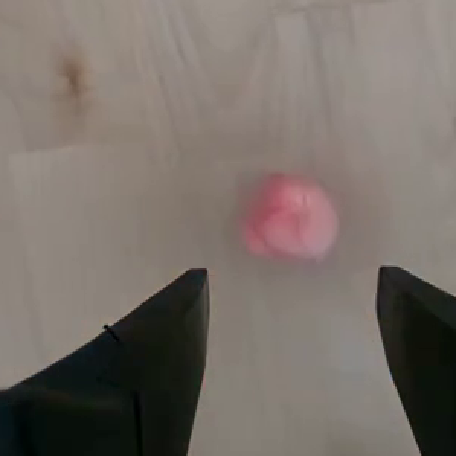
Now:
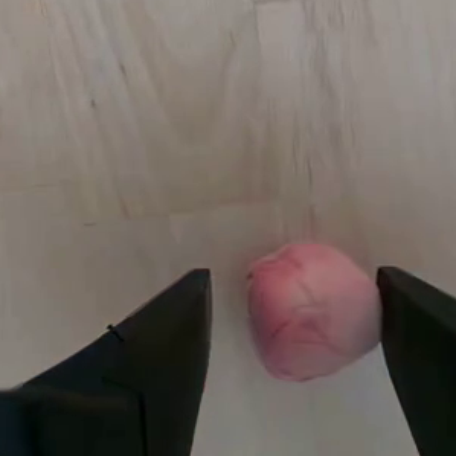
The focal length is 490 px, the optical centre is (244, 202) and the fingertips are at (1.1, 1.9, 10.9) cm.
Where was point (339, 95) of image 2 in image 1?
[330, 77]
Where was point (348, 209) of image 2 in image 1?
[336, 158]
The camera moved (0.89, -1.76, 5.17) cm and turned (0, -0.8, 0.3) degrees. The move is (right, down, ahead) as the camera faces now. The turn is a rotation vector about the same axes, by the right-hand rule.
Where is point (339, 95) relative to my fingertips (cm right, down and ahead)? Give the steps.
Same point in image 1: (330, 77)
Lens distortion: small
Corrected for the turn = (330, 77) rotated by (0, 0.8, -0.3) degrees = (336, 76)
Parallax in y = 76 - 95 = -19 px
Pixels from centre = 76 - 202 = -126 px
Depth = (focal length × move down - pixels from centre × move ahead) / parallax = (490 × (-1.76) - (-126) × 5.17) / (-19) = (-862.4 - (-651.42)) / (-19) = -210.98 / (-19) = 11.1 cm
Right of the camera = (x - centre x) × depth / focal length = (339 - 244) × 11.1 / 490 = 2.2 cm
Down from the camera = (y - centre y) × depth / focal length = (95 - 202) × 11.1 / 490 = -2.4 cm
Offset = (right, down, depth) - fingertips = (2.2, -2.4, 11.1) - (1.1, 1.9, 10.9) = (1.1, -4.3, 0.2) cm
Between the fingers? no
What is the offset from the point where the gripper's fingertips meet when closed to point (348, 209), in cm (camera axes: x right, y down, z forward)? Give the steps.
Same point in image 1: (336, 158)
Lens distortion: small
Corrected for the turn = (336, 158) rotated by (0, 0.8, -0.3) degrees = (343, 157)
Parallax in y = 157 - 209 = -52 px
Pixels from centre = 157 - 202 = -45 px
Depth = (focal length × move down - pixels from centre × move ahead) / parallax = (490 × (-1.76) - (-45) × 5.17) / (-52) = (-862.4 - (-232.65)) / (-52) = -629.75 / (-52) = 12.1 cm
Right of the camera = (x - centre x) × depth / focal length = (348 - 244) × 12.1 / 490 = 2.6 cm
Down from the camera = (y - centre y) × depth / focal length = (209 - 202) × 12.1 / 490 = 0.2 cm
Offset = (right, down, depth) - fingertips = (2.6, 0.2, 12.1) - (1.1, 1.9, 10.9) = (1.5, -1.7, 1.2) cm
Between the fingers? no
